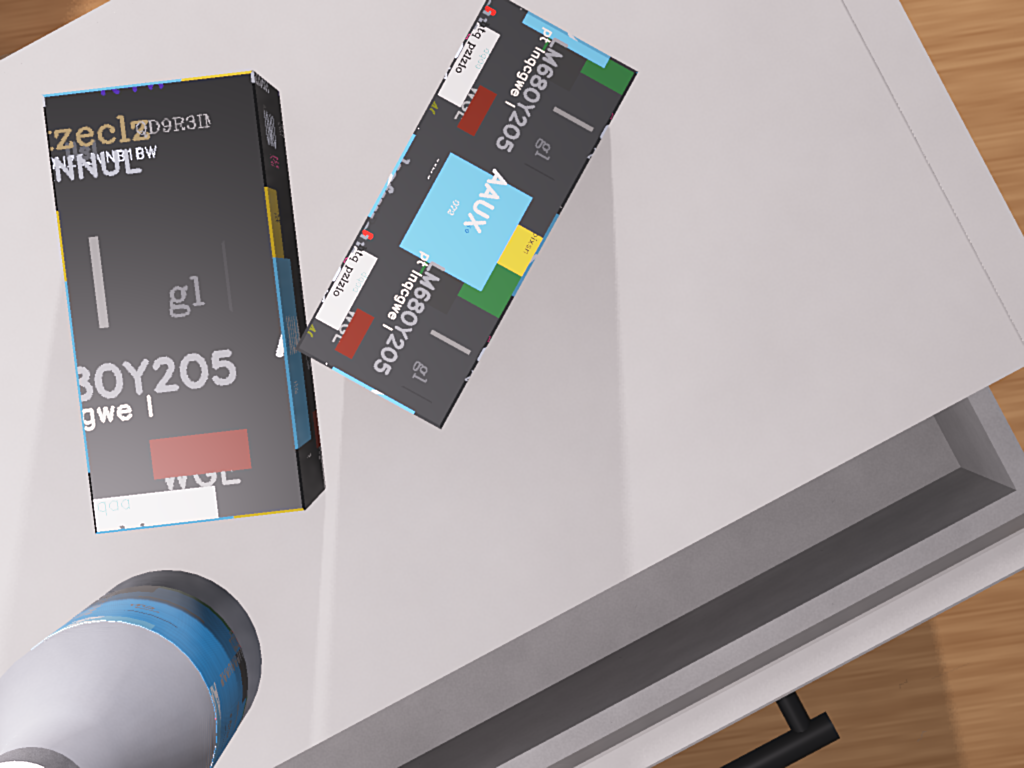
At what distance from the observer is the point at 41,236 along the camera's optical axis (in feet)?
2.48

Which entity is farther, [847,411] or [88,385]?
[847,411]

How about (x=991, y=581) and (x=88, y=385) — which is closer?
(x=88, y=385)

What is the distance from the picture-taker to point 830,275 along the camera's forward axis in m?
0.76

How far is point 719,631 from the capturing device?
83.2cm

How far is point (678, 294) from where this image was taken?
0.76m

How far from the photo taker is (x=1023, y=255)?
754 mm

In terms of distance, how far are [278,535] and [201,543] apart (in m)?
0.03

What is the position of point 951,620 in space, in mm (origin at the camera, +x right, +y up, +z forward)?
(225, -121, 1214)

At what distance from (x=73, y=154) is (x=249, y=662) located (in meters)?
0.17

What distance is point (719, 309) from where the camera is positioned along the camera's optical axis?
0.76 metres

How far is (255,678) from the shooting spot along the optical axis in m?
0.74

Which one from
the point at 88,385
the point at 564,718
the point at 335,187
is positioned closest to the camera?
the point at 88,385

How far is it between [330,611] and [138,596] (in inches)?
3.29

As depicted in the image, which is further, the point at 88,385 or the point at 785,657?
the point at 785,657

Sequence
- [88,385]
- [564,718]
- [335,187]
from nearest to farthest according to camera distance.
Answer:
[88,385] < [335,187] < [564,718]

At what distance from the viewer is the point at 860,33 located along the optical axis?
0.75 m

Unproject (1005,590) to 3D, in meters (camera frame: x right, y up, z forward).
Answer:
(0.253, -0.106, 1.213)

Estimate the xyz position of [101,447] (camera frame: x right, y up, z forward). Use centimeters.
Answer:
(-11.8, -1.8, 68.2)

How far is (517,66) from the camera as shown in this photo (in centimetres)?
57.5

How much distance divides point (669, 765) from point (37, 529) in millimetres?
536

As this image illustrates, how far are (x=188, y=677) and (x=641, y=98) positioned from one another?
0.24 metres

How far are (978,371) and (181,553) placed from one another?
261 mm
